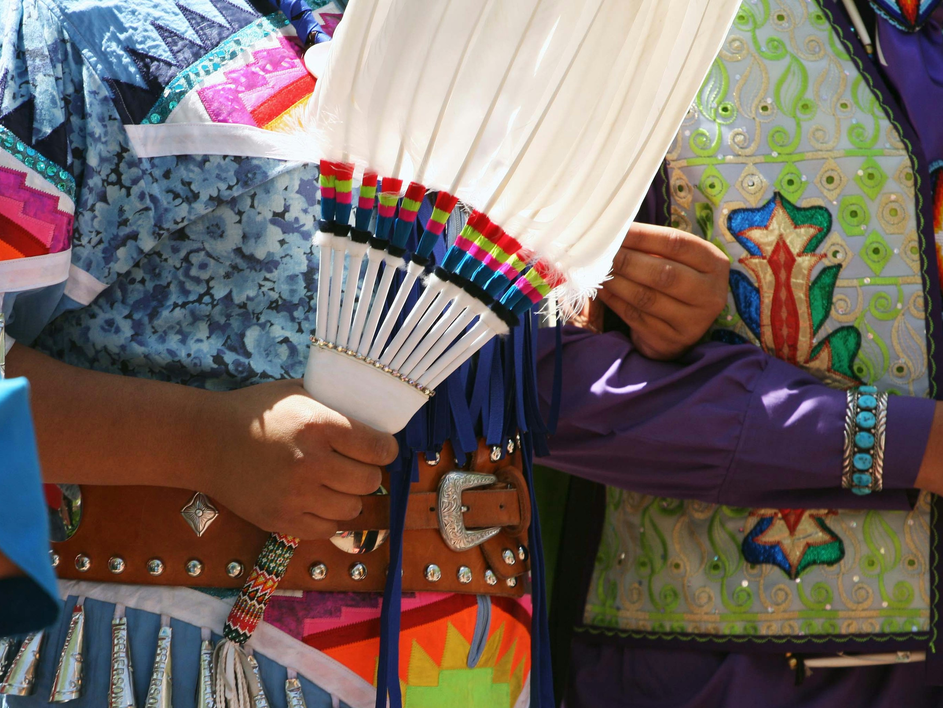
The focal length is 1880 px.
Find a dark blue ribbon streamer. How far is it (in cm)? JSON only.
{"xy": [390, 662], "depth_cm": 111.8}
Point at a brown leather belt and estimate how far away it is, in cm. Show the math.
Pixel: (355, 558)
Edge pixels: (50, 545), (523, 529)
Apparent span = √((523 − 50)² + (545 − 529)²) = 473 px
Physical span ≈ 28.7 cm
Depth = focal length × physical span / apparent span = 1880 × 28.7 / 473 = 114.1 cm
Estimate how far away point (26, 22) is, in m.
1.113
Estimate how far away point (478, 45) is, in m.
1.052
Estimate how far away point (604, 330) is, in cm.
142.6
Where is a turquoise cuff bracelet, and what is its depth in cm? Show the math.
Pixel: (864, 440)
Edge pixels: (862, 495), (867, 387)
Apparent span = √((867 − 862)² + (495 − 387)²) = 108 px
Physical span ≈ 7.6 cm
Depth = focal length × physical span / apparent span = 1880 × 7.6 / 108 = 132.3 cm
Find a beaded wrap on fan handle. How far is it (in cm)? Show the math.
Pixel: (259, 587)
Edge pixels: (232, 640), (286, 535)
Apparent span = √((286 − 232)² + (640 − 535)²) = 118 px
Physical span ≈ 7.0 cm
Depth = focal length × physical span / apparent span = 1880 × 7.0 / 118 = 111.5 cm
